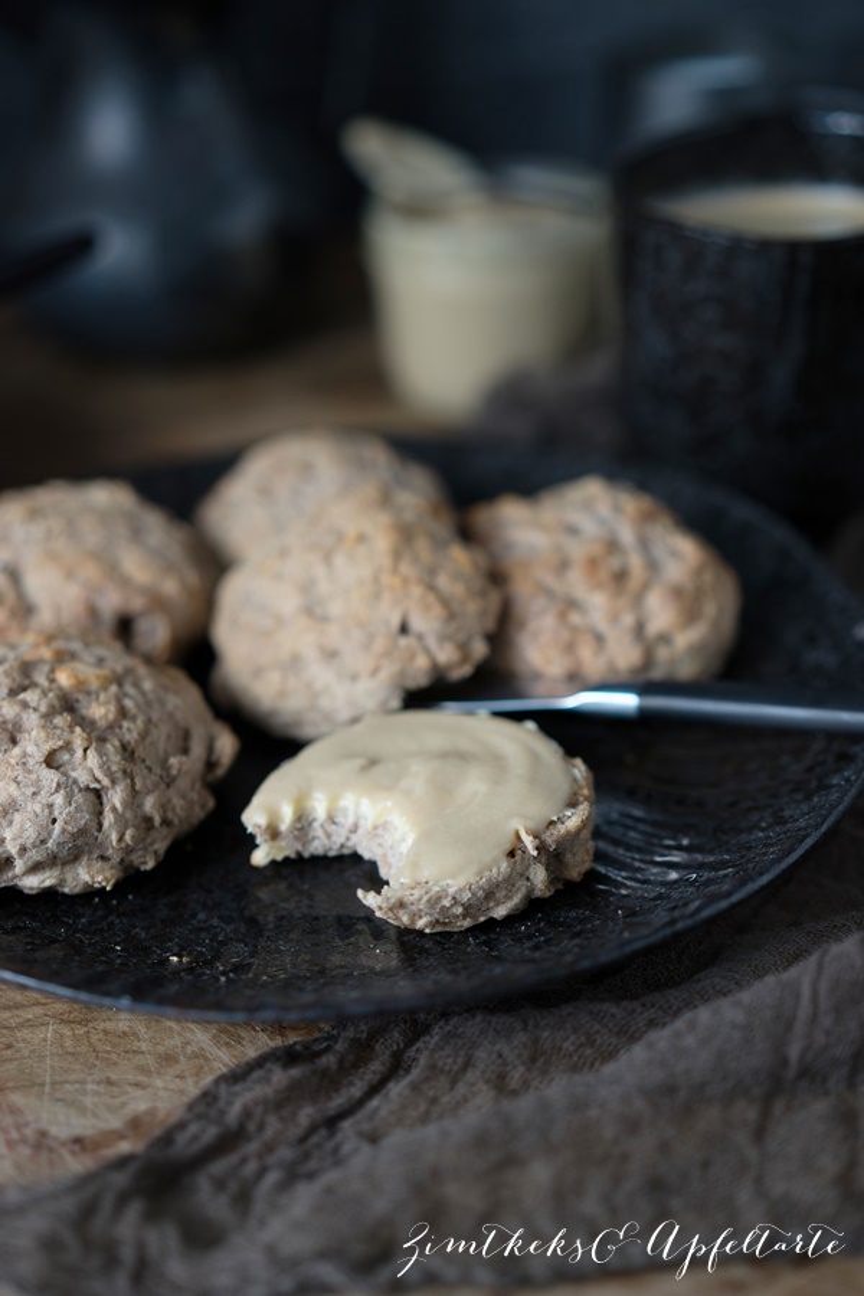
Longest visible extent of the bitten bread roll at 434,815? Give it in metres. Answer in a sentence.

Measured end to end, the bitten bread roll at 434,815 is approximately 0.070 metres.

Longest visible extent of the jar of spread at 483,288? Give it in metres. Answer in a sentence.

Measured end to end, the jar of spread at 483,288 is approximately 0.084 metres.

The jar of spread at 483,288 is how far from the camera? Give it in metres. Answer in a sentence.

The distance from the camera to the jar of spread at 483,288 is 0.658 metres.

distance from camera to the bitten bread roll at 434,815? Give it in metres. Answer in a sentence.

The bitten bread roll at 434,815 has a depth from the camera of 0.428 metres.

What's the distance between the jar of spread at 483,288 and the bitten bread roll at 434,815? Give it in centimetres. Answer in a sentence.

The real-world distance between the jar of spread at 483,288 and the bitten bread roll at 434,815 is approximately 27.3 centimetres.

